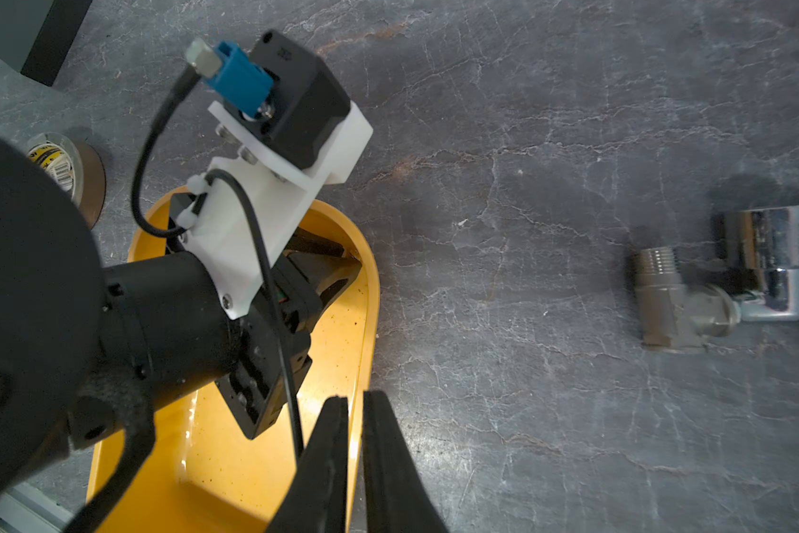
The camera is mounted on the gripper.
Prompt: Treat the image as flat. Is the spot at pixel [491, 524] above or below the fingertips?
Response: Below

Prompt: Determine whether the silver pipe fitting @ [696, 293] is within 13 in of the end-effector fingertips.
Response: Yep

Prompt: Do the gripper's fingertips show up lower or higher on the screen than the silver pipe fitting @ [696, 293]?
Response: Lower

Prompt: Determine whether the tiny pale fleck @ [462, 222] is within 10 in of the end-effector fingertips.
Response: Yep

